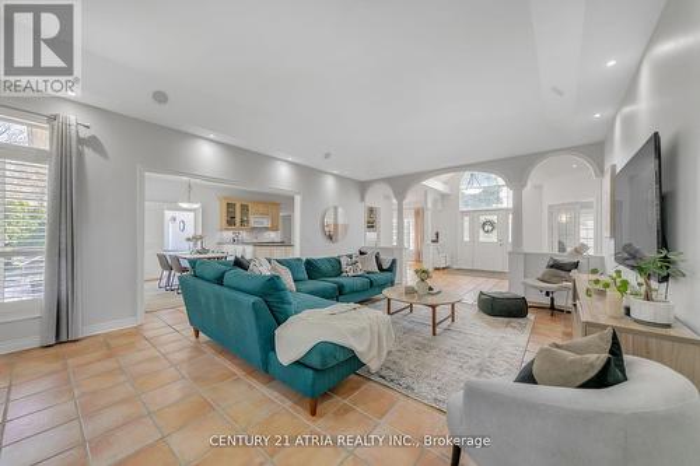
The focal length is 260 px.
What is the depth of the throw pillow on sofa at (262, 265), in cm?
345.1
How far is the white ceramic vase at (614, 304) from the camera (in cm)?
172.1
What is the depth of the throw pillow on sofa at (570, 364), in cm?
102.4
